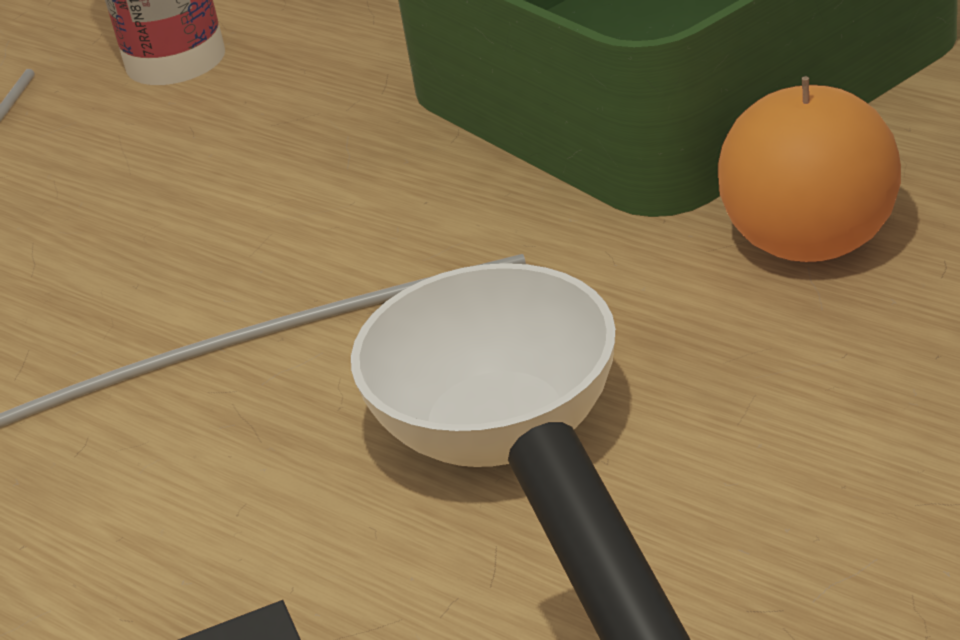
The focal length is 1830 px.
Question: How far does the bowl at pixel column 483, row 359 lie from the point of view of this shot?
Answer: 670 mm

Question: How far does the point at column 154, row 55 lie from the point of view of this shot?
Answer: 877 mm

Question: How far does the point at column 678, row 11 lie from the point of view of this shot?
Answer: 866 mm

